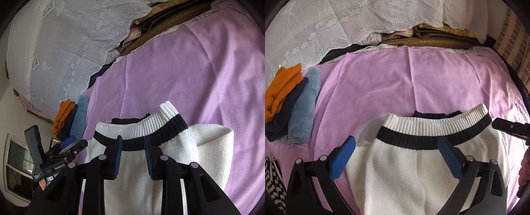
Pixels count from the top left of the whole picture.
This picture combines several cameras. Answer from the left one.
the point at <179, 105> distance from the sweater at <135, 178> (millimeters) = 155
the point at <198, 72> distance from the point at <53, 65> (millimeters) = 812
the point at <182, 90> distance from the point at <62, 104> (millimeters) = 649
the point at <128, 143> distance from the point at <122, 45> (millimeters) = 472
